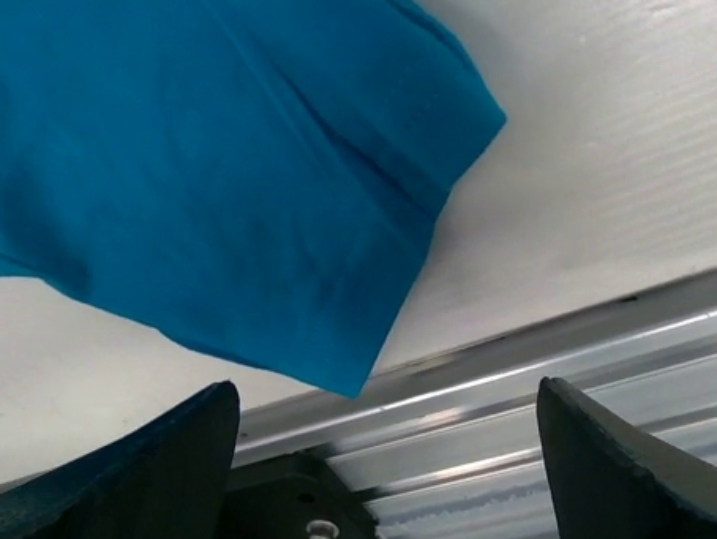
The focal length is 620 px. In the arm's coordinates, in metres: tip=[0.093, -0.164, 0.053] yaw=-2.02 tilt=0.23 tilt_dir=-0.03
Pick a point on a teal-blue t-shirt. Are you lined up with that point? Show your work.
Teal-blue t-shirt: at (196, 114)
Going straight down, the gripper lands at: (406, 289)
Error right in the image ≈ -0.052 m
Error up in the image ≈ 0.051 m
Image right, in the arm's axes = (cos(yaw), sin(yaw)) = (cos(-2.02), sin(-2.02)) = (-0.434, -0.901)
Image up, in the arm's axes = (-sin(yaw), cos(yaw)) = (0.901, -0.434)
Move = error right * image right + error up * image up = -0.052 * (-0.434, -0.901) + 0.051 * (0.901, -0.434) = (0.069, 0.025) m
Target = tip + move = (0.093, -0.164) + (0.069, 0.025) = (0.162, -0.139) m
Distance to move = sqrt(0.069^2 + 0.025^2) = 0.073 m
Lined up (within 0.02 m)? 0.073 >= 0.02, so no
